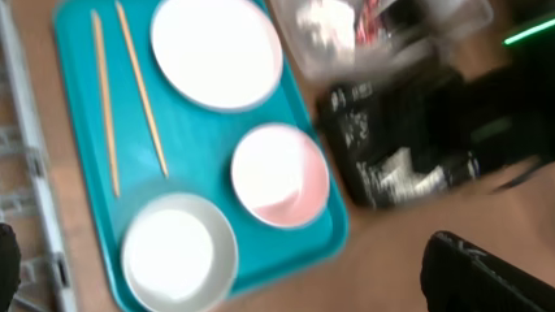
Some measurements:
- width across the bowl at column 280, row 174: 12.7 cm
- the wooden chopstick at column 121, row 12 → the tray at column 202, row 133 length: 19.8 cm
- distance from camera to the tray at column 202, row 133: 54.1 cm
